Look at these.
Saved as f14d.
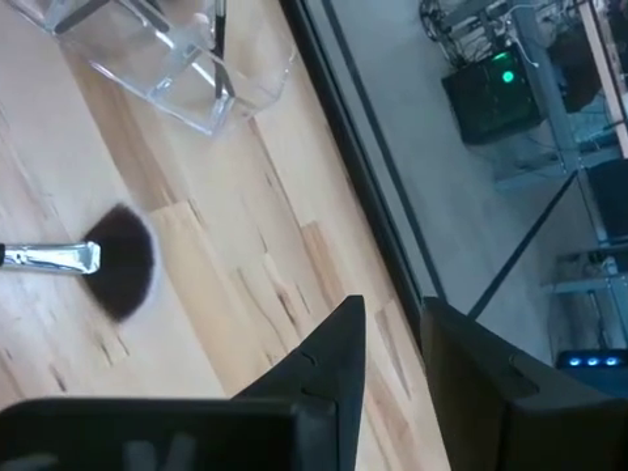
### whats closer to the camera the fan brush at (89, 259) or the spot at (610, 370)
the fan brush at (89, 259)

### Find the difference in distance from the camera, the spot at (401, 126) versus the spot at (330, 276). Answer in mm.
roughly 1942 mm

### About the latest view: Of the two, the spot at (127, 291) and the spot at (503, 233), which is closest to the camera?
the spot at (127, 291)

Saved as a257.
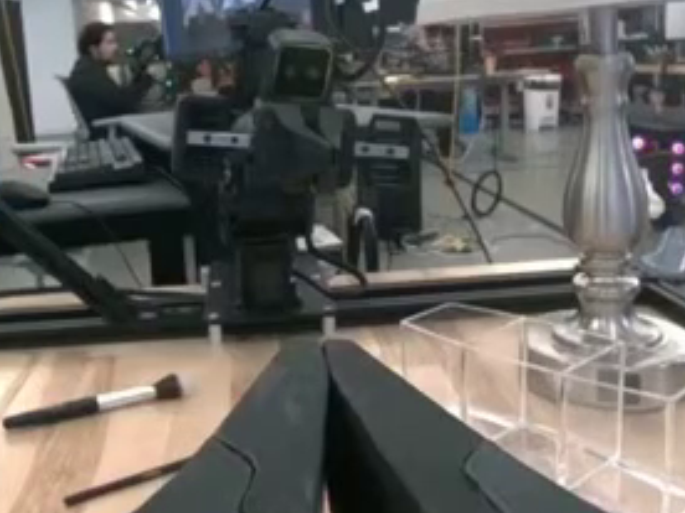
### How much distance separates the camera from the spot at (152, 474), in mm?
roughly 516 mm

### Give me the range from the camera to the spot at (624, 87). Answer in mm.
roughly 594 mm

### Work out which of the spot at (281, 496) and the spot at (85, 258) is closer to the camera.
the spot at (281, 496)

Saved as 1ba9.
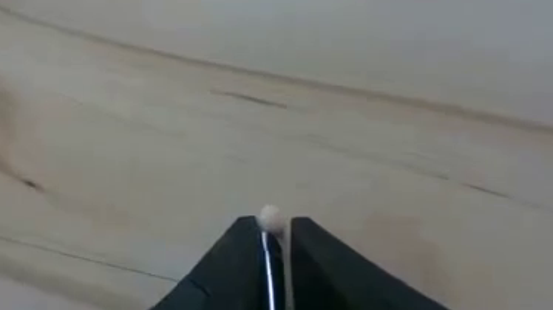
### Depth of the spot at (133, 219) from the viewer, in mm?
roughly 110 mm

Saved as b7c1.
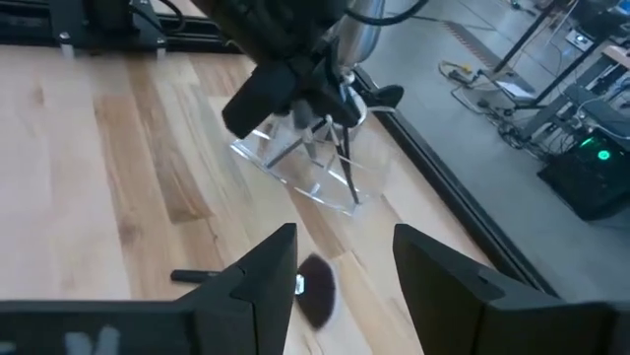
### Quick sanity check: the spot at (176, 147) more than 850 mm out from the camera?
no

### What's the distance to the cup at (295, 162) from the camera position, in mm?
roughly 412 mm

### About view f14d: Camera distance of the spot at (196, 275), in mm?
roughly 313 mm

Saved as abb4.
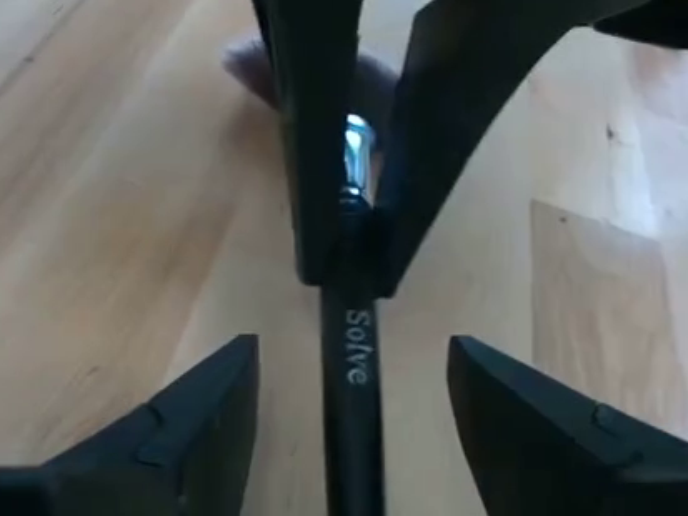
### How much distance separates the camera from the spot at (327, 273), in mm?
roughly 114 mm

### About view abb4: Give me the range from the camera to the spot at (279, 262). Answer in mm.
roughly 141 mm

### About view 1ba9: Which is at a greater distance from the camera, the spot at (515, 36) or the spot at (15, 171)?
the spot at (515, 36)

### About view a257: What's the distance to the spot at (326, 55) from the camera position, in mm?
roughly 611 mm

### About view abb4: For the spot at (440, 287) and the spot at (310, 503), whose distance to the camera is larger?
the spot at (440, 287)

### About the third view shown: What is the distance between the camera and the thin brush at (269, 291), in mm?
roughly 100 mm

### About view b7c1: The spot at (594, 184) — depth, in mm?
roughly 2238 mm

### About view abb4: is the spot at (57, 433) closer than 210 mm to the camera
yes

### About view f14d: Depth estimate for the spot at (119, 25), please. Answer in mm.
roughly 311 mm

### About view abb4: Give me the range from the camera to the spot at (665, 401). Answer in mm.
roughly 149 mm

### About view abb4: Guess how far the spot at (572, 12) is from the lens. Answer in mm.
roughly 98 mm

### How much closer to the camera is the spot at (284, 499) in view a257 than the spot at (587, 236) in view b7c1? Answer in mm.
2134 mm

